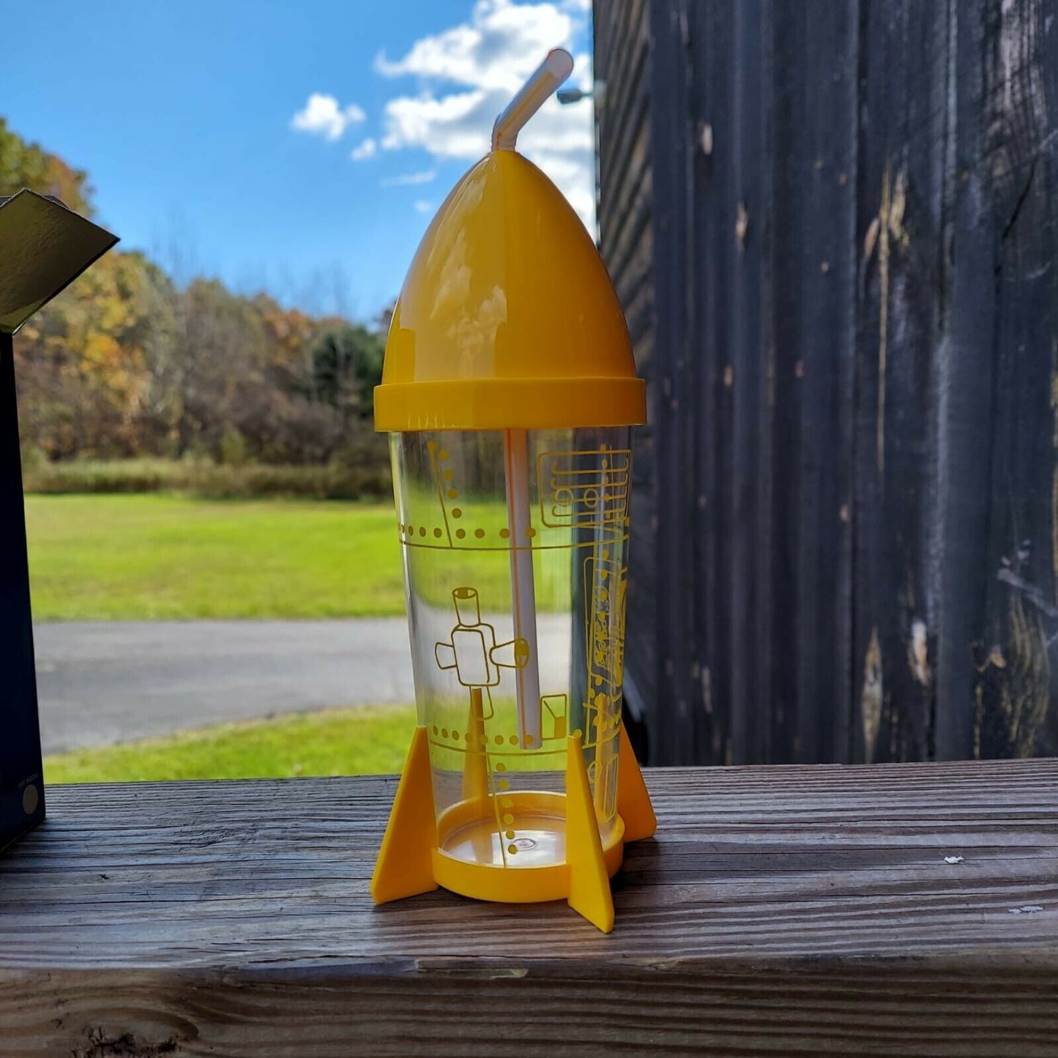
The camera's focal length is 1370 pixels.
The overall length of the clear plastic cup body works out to 14.6 cm.
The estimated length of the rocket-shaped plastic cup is 27.6 cm.
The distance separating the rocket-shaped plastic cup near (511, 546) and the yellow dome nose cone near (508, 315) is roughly 7.5 cm.
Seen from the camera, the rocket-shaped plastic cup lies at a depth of 44.8 cm.
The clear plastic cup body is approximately 7.1 cm in width.
